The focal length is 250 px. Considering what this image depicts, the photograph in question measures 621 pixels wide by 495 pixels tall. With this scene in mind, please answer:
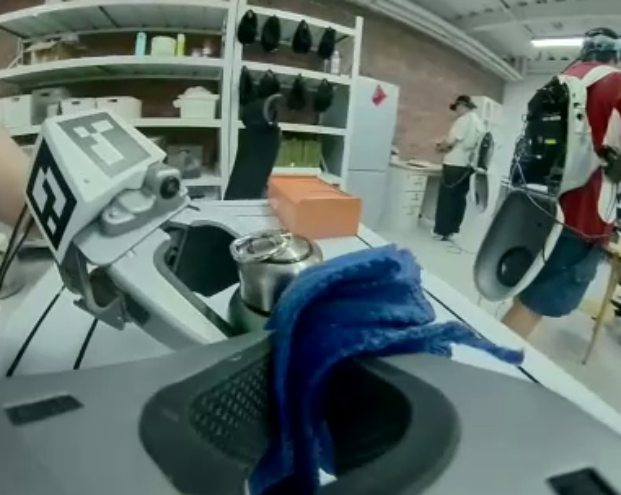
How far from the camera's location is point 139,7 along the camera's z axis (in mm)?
1019

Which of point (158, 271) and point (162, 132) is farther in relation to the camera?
point (162, 132)

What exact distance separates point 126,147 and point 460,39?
13.234 ft

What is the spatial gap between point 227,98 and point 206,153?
2.319ft

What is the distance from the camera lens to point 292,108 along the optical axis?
1696mm

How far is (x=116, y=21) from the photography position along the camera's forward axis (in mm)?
1169

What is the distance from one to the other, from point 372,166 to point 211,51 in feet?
5.792

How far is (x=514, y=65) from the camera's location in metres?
2.832

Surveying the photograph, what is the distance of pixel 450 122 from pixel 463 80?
0.778 metres

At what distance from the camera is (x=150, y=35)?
145.0 centimetres

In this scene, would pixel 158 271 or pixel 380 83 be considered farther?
pixel 380 83

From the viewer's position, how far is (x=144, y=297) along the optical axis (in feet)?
0.400

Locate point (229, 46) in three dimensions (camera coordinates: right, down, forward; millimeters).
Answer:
(-567, -1355, 1299)

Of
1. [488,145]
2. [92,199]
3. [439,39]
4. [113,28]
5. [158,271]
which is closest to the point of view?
[92,199]

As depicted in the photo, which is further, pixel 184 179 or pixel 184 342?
pixel 184 179

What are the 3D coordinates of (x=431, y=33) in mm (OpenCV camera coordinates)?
(1619, -2765, 2311)

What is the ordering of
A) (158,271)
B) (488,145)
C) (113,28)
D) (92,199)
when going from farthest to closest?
1. (488,145)
2. (113,28)
3. (158,271)
4. (92,199)

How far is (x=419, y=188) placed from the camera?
2666mm

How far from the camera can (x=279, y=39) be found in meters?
1.375

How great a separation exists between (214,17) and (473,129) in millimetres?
2608

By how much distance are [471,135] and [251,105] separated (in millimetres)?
2260

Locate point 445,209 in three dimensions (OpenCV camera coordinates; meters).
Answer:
(1.521, -0.399, 2.534)

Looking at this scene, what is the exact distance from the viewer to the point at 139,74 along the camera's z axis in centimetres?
150.8
